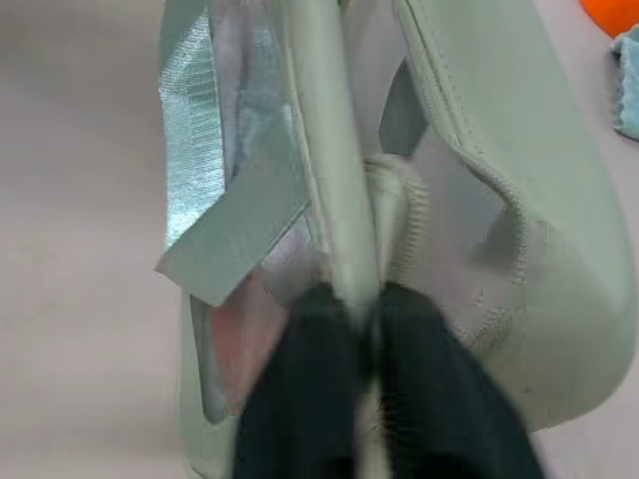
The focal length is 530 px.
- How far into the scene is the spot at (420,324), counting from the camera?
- about 0.078 metres
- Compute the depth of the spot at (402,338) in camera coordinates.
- about 0.076 metres
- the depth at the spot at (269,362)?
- about 0.075 metres
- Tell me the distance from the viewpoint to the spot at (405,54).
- about 0.114 metres
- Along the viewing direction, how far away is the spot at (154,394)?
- about 0.211 metres
